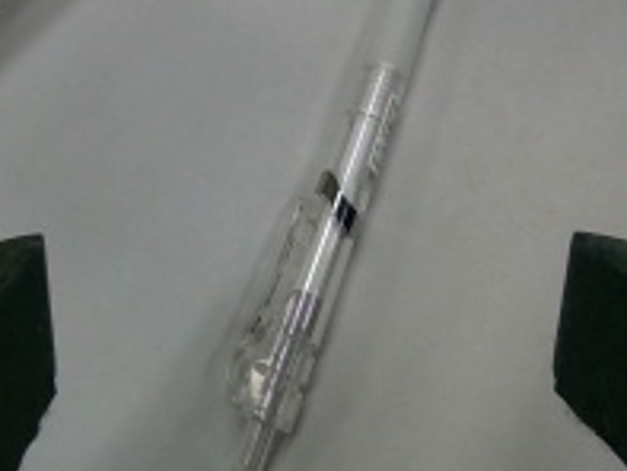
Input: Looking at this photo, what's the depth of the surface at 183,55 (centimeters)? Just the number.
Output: 17.1
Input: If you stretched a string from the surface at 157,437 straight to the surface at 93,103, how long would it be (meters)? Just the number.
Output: 0.081
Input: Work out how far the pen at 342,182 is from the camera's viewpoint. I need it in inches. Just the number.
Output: 5.9
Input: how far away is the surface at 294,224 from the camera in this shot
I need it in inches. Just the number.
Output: 6.0
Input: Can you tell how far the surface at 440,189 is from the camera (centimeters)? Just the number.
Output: 16.4
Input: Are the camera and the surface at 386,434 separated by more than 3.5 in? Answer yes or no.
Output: Yes.
